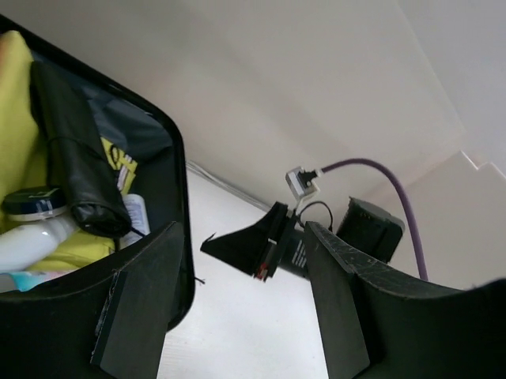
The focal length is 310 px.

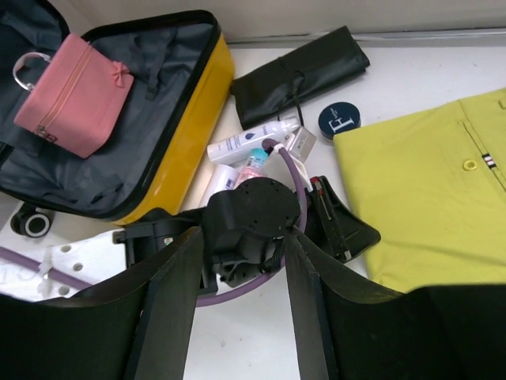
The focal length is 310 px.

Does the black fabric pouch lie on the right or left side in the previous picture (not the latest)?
left
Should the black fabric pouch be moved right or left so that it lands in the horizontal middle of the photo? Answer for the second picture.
left
